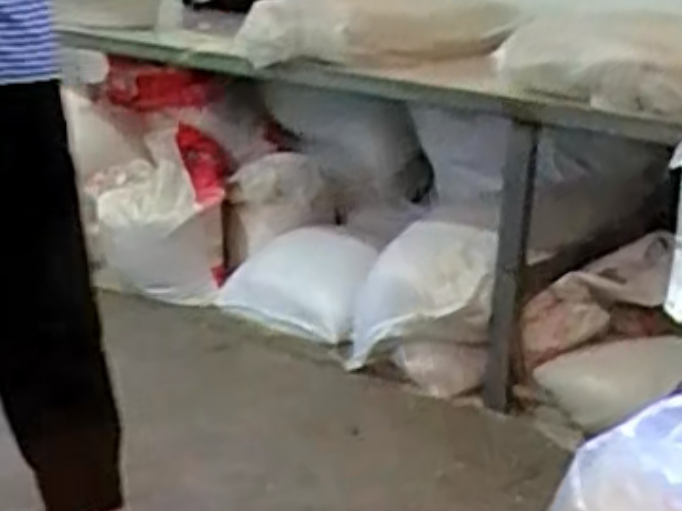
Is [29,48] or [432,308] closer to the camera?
[29,48]

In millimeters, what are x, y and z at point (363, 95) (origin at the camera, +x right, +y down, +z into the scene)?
(52, -365, 2552)

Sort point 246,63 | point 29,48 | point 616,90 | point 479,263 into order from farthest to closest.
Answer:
point 246,63 → point 479,263 → point 616,90 → point 29,48

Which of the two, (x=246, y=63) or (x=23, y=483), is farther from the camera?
(x=246, y=63)

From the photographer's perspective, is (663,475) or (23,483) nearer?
(663,475)

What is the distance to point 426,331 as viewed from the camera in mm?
2378

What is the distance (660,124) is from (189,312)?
1362 mm

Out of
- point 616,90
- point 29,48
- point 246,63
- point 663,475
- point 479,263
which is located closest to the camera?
point 663,475

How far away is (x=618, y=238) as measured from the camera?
229.9 centimetres

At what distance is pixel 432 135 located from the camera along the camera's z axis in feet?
8.90

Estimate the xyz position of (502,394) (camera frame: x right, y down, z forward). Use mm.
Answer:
(348, 299, 2383)

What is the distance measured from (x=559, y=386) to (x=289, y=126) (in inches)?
38.26

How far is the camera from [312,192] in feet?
9.77

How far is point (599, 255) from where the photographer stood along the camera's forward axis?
2313mm

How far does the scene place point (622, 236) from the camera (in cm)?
230.8

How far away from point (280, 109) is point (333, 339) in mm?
575

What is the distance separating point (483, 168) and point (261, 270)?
2.043 ft

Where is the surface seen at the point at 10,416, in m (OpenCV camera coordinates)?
(-0.626, 0.307, 2.160)

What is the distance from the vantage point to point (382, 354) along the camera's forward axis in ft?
8.03

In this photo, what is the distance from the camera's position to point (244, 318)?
111.63 inches

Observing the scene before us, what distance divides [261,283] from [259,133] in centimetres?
39.9

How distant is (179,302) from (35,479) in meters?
0.77

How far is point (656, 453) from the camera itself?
3.231 feet
